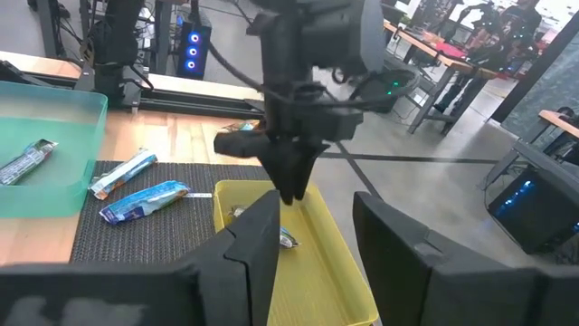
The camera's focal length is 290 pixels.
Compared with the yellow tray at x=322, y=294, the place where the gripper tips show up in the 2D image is higher.
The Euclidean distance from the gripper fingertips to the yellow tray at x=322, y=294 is 38.3 cm.
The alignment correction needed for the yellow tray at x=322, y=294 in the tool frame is 4.0 cm to the right and 29.0 cm down.
